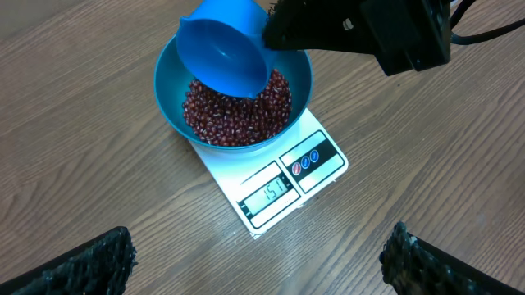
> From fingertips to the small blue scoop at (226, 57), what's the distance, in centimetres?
18.7 centimetres
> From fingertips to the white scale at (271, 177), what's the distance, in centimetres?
23.2 centimetres
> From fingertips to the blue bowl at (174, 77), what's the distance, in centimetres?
26.2 centimetres
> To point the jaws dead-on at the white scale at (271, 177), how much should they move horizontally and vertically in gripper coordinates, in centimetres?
right: 0.9 centimetres, down: 10.4 centimetres
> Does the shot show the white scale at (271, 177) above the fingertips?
yes
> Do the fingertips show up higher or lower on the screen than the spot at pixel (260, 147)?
lower
